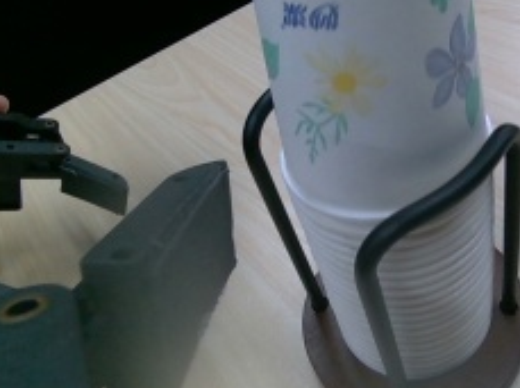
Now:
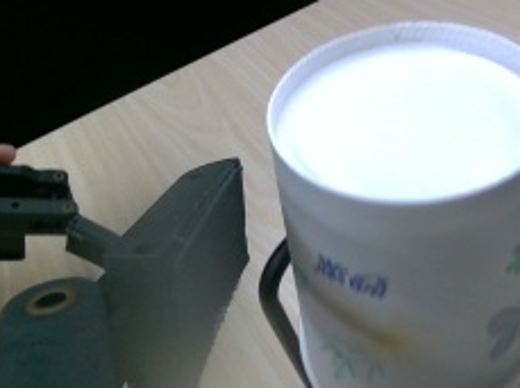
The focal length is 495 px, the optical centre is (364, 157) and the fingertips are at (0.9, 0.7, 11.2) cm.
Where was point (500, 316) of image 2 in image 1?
[434, 55]
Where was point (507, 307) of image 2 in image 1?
[438, 48]
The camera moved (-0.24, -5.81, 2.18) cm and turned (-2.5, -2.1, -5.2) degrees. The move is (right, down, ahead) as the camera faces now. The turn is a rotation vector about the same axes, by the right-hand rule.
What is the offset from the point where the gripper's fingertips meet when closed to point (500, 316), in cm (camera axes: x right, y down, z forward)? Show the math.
Match in image 1: (434, 55)
Lens distortion: small
With the camera's turn undone = (434, 55) rotated by (2.5, 2.1, 5.2) degrees = (463, 39)
Parallax in y = 39 − 316 = -277 px
Pixels from centre = 39 − 157 = -118 px
Depth = (focal length × move down − pixels from centre × move ahead) ÷ parallax = (495 × (-5.81) − (-118) × 2.18) ÷ (-277) = (-2875.95 − (-257.24)) ÷ (-277) = -2618.71 ÷ (-277) = 9.5 cm
Right of the camera = (x − centre x) × depth ÷ focal length = (500 − 364) × 9.5 ÷ 495 = 2.6 cm
Down from the camera = (y − centre y) × depth ÷ focal length = (316 − 157) × 9.5 ÷ 495 = 3.1 cm
Offset = (right, down, depth) − fingertips = (2.6, 3.1, 9.5) − (0.9, 0.7, 11.2) = (1.7, 2.4, -1.7) cm
Would closing now pinch that exact spot? maybe
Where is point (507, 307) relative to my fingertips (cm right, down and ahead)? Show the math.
Match in image 1: (438, 48)
Lens distortion: small
With the camera's turn undone = (438, 48) rotated by (2.5, 2.1, 5.2) degrees = (468, 32)
Parallax in y = 32 − 307 = -275 px
Pixels from centre = 32 − 157 = -125 px
Depth = (focal length × move down − pixels from centre × move ahead) ÷ parallax = (495 × (-5.81) − (-125) × 2.18) ÷ (-275) = (-2875.95 − (-272.5)) ÷ (-275) = -2603.45 ÷ (-275) = 9.5 cm
Right of the camera = (x − centre x) × depth ÷ focal length = (507 − 364) × 9.5 ÷ 495 = 2.7 cm
Down from the camera = (y − centre y) × depth ÷ focal length = (307 − 157) × 9.5 ÷ 495 = 2.9 cm
Offset = (right, down, depth) − fingertips = (2.7, 2.9, 9.5) − (0.9, 0.7, 11.2) = (1.8, 2.2, -1.7) cm
Would closing now pinch that exact spot? maybe
